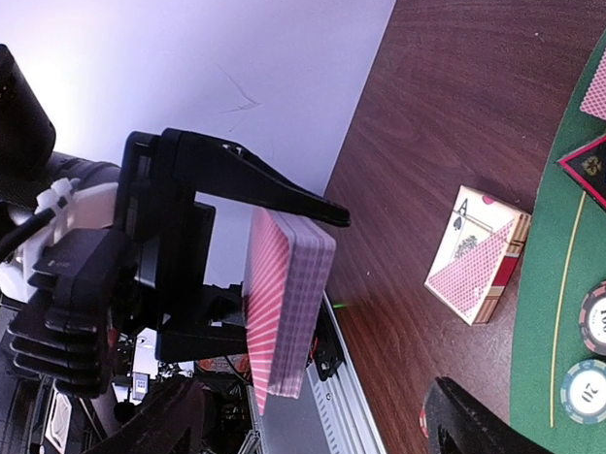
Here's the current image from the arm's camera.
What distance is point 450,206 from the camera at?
about 279 mm
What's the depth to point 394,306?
about 339 mm
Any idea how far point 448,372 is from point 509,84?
about 250 mm
